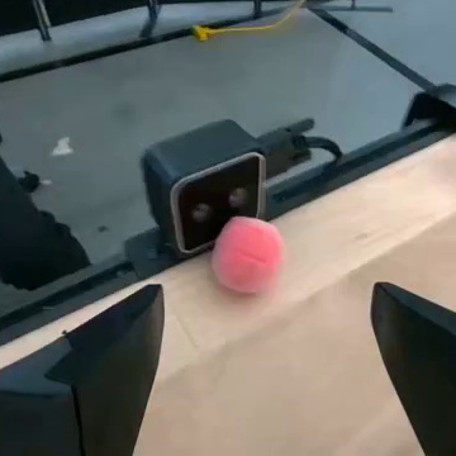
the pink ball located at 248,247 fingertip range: 0.061 metres
